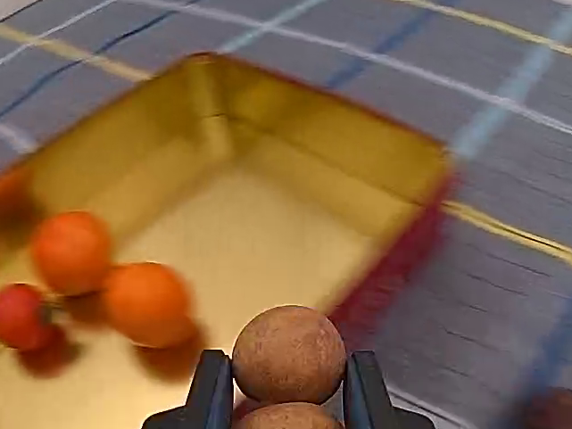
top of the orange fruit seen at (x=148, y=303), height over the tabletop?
The top of the orange fruit seen at (x=148, y=303) is 3.2 centimetres above the tabletop.
